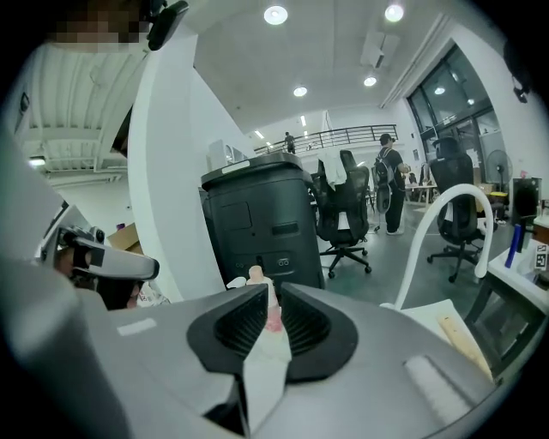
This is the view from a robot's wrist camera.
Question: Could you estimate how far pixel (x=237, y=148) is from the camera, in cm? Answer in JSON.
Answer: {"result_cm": 244.2}

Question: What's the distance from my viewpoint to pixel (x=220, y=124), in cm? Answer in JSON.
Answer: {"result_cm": 214.0}

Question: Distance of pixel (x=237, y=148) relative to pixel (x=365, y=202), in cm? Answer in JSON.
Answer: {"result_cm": 250.3}

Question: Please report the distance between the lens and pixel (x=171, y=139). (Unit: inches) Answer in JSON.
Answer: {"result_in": 16.1}

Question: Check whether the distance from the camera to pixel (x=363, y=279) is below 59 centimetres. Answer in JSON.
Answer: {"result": false}

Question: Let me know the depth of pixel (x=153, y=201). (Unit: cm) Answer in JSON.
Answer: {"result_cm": 35.0}

